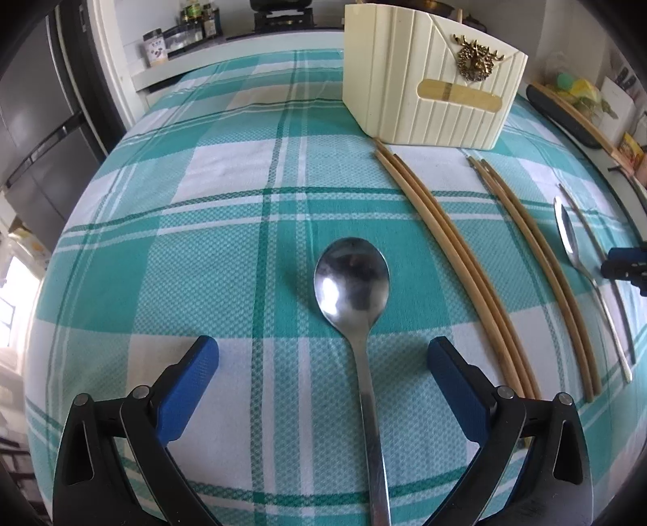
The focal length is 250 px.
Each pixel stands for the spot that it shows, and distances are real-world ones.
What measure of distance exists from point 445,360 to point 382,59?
0.196 metres

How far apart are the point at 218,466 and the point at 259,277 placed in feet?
0.325

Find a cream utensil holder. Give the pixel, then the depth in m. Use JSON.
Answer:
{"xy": [432, 81], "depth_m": 0.139}

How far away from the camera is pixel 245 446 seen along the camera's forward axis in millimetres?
85

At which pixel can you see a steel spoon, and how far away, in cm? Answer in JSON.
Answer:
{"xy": [353, 283], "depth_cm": 11.5}

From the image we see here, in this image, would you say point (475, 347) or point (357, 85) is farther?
point (357, 85)

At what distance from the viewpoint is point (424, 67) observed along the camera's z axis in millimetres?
128

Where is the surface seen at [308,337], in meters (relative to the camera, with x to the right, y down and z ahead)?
(-0.006, 0.032, 0.112)

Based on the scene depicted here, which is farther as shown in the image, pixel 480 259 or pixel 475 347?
pixel 480 259

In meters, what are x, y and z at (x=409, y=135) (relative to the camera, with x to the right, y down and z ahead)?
(0.076, -0.114, 0.185)

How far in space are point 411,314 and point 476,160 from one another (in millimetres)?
179

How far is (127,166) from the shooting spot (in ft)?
0.645

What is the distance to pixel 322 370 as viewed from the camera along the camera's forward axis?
105mm

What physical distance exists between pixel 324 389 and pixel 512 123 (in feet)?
1.489

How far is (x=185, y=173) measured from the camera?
0.584ft

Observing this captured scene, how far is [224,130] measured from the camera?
8.41 inches

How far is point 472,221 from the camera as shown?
0.149 m

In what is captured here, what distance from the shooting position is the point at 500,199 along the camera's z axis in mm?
162

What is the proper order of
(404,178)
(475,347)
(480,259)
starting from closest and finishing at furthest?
(475,347)
(480,259)
(404,178)
